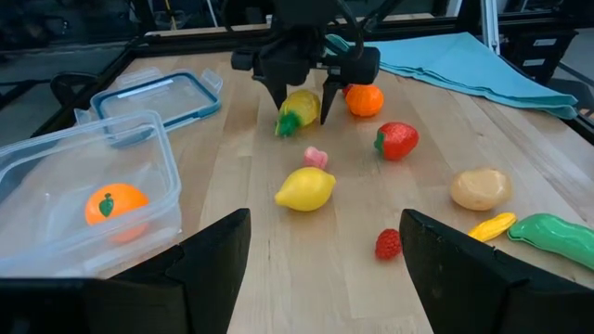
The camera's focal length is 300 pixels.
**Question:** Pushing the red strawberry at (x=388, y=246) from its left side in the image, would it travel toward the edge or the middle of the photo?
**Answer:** the edge

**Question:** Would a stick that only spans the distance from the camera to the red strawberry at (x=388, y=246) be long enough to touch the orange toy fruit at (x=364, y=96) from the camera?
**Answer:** no

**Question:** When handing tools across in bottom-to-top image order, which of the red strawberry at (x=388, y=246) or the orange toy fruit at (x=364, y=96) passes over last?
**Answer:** the orange toy fruit

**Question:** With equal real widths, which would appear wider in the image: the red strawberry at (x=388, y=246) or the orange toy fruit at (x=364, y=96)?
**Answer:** the red strawberry

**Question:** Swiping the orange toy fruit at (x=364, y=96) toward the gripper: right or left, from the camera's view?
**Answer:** left

